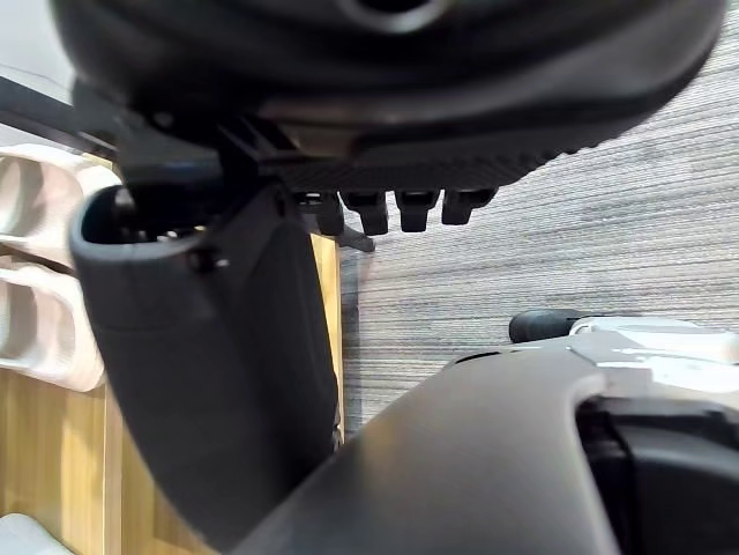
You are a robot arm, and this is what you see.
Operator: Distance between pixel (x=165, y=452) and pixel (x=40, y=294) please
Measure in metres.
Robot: 0.317 m
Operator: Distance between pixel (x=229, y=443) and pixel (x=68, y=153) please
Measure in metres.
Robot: 0.328 m
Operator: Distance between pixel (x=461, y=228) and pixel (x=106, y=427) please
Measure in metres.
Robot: 0.517 m
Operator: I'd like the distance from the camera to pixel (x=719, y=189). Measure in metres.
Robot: 0.434 m
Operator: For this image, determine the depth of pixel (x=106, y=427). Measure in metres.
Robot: 0.278 m
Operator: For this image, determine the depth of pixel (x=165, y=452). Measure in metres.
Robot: 0.051 m
